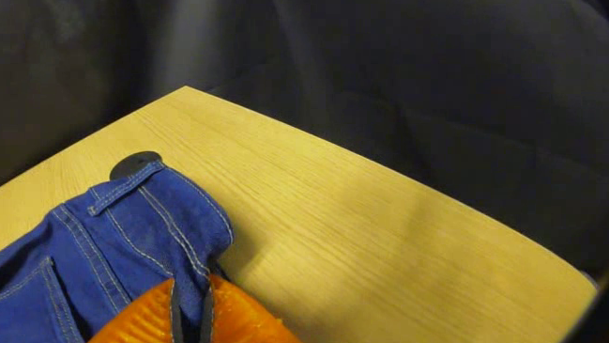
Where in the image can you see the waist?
(144, 222)

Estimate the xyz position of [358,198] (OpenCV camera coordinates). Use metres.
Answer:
(0.044, 0.024, 0.236)

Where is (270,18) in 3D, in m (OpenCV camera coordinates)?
(-0.046, -0.363, 0.569)

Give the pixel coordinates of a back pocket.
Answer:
[3, 334]

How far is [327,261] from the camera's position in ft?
0.63

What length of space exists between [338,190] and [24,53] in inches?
16.39

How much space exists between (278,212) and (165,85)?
35.7 centimetres

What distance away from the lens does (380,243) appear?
7.96 inches

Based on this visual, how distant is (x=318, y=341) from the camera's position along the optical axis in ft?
0.49

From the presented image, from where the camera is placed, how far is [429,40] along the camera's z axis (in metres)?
0.48

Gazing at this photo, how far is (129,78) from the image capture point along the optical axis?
0.39 m

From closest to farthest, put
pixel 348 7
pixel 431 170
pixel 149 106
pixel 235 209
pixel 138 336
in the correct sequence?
pixel 138 336 < pixel 235 209 < pixel 149 106 < pixel 348 7 < pixel 431 170

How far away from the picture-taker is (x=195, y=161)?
280 mm

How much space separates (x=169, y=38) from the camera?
41.3 cm

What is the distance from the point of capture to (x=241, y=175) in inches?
10.24

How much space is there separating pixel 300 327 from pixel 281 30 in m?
0.63

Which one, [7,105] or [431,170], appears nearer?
[7,105]

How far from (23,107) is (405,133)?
27.90 inches

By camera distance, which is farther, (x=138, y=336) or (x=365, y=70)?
(x=365, y=70)
